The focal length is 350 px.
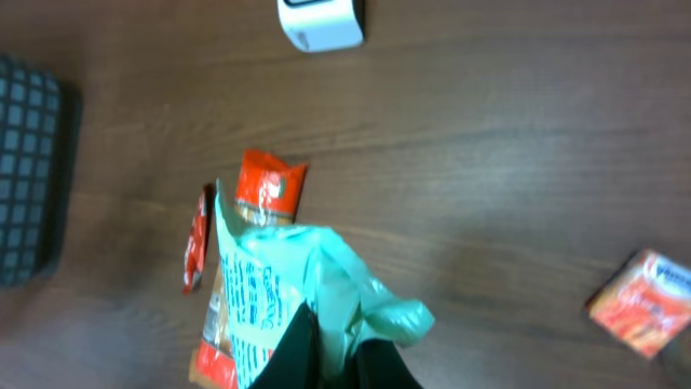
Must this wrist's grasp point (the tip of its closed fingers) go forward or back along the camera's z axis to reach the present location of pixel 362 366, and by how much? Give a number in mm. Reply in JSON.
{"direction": "back", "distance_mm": 32}

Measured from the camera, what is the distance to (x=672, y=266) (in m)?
0.277

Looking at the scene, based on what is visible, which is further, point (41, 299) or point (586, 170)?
point (41, 299)

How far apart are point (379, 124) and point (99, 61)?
0.525 meters

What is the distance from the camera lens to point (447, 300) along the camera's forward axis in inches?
14.28

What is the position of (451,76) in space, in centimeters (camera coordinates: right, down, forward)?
(11.9, -12.7, 37.8)

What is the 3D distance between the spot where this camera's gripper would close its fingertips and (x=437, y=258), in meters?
0.295

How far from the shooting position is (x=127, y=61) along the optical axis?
22.58 inches

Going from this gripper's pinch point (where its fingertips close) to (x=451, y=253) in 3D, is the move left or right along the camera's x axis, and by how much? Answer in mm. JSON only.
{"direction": "right", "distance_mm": 114}

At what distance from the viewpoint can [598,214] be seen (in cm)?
32.0

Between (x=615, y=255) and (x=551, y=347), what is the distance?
0.103 meters

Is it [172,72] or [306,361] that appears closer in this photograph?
[306,361]

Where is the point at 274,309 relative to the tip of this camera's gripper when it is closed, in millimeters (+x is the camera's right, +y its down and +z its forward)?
(-20, 0, 10)

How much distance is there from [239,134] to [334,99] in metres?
0.144

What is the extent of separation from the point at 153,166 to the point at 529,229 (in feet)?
1.689

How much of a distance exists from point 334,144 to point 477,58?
0.183m

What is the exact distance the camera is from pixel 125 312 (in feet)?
1.747

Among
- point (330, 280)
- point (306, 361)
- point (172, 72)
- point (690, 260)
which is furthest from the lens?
point (172, 72)

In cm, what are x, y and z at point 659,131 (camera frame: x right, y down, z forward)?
(28.1, -5.5, 30.8)

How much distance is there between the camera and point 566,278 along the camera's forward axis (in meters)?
0.325

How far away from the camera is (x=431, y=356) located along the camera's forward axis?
36.5 centimetres

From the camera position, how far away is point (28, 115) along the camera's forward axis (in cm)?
52.2

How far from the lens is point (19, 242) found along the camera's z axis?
20.83 inches

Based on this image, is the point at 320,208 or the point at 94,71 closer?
the point at 320,208

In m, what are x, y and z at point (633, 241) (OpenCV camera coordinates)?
(0.259, 0.043, 0.309)

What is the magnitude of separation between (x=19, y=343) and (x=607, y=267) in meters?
0.897

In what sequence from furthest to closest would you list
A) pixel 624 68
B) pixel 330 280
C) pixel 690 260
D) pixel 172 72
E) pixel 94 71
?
pixel 94 71 > pixel 172 72 > pixel 624 68 > pixel 690 260 > pixel 330 280
